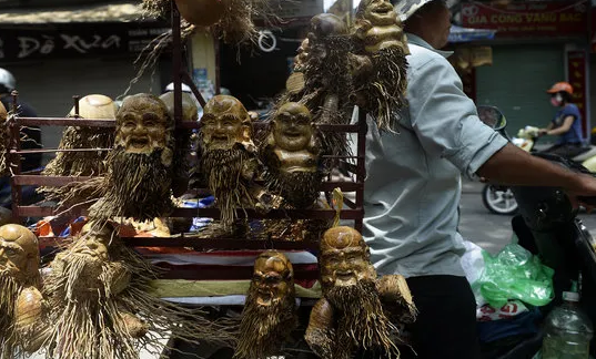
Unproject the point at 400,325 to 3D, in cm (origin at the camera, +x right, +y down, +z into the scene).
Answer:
(30, 42, 173)

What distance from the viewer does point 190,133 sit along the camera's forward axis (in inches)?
65.2

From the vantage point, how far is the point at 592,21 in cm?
1290

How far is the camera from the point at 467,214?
8587mm

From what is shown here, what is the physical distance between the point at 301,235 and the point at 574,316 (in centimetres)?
106

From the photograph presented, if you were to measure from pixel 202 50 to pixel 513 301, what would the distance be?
8084 millimetres

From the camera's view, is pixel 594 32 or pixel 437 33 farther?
pixel 594 32

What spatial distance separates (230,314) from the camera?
5.48 feet

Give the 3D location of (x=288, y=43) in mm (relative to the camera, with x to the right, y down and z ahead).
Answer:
(-186, -2501, 10919)

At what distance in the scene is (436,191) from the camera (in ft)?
6.14

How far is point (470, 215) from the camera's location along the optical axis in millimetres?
8470

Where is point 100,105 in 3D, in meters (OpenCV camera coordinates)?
(-0.69, -0.26, 2.05)

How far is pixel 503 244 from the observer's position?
6439 millimetres

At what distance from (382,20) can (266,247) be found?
700mm

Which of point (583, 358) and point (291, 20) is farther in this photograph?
point (291, 20)

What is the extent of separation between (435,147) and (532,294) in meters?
0.81

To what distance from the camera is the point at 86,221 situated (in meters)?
1.83

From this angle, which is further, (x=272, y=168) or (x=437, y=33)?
(x=437, y=33)

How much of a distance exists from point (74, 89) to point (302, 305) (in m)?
9.78

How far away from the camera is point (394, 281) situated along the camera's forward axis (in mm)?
1524

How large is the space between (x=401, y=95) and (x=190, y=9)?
0.61m

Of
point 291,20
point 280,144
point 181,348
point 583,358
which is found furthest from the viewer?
point 291,20

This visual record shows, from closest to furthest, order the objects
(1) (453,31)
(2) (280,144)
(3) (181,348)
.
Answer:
(2) (280,144) → (3) (181,348) → (1) (453,31)
